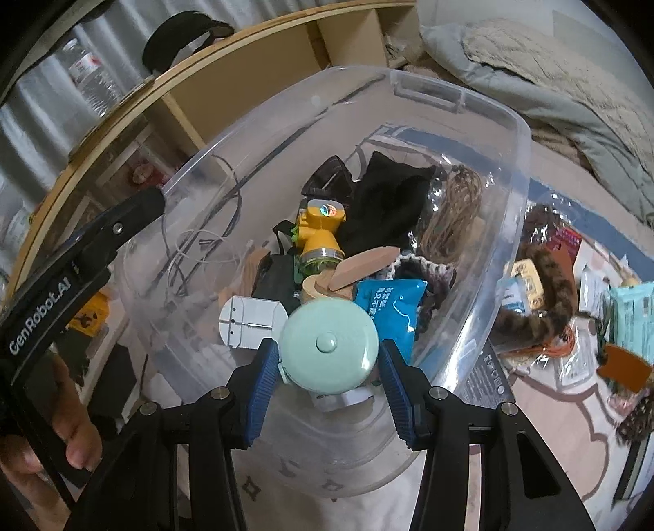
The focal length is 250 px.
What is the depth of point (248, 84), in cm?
57.4
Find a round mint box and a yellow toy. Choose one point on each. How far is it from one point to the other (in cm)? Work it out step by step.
Round mint box: pixel (328, 340), depth ≈ 11.3 cm
Yellow toy: pixel (323, 216), depth ≈ 26.6 cm
Difference across the image ≈ 9.6 cm
Depth difference = 26.6 - 11.3 = 15.3 cm
Total distance = √(difference across the image² + depth difference²) = √(9.6² + 15.3²) = 18.1 cm
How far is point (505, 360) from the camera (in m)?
0.238
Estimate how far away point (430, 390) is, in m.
0.077
